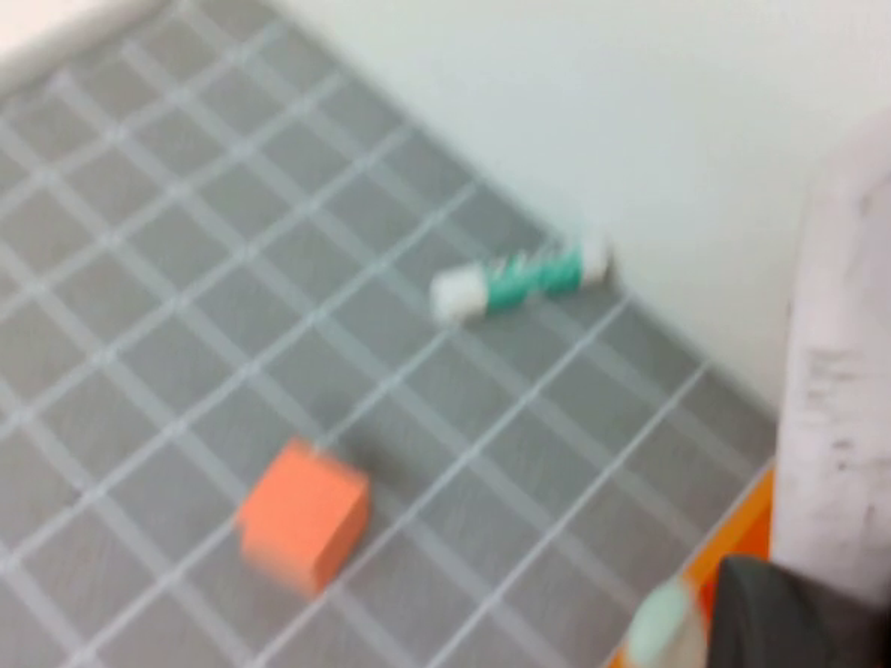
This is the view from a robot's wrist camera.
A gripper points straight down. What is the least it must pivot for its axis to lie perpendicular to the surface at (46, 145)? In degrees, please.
0
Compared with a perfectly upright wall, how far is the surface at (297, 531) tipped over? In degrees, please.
82
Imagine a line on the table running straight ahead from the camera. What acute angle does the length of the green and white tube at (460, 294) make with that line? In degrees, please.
71
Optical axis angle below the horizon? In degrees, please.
58
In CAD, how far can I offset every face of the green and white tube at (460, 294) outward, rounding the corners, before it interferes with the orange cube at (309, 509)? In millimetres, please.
100
